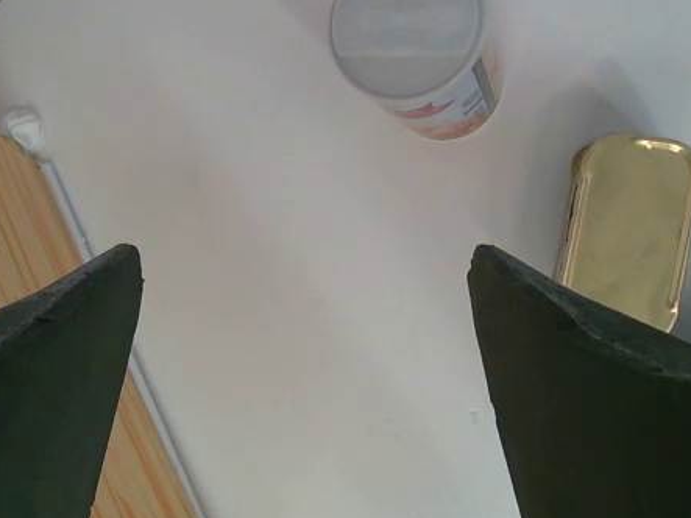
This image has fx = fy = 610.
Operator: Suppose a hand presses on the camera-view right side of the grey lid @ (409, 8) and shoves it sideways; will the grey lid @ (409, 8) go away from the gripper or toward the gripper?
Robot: toward the gripper
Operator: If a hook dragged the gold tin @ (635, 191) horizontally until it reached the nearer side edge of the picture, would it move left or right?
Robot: right
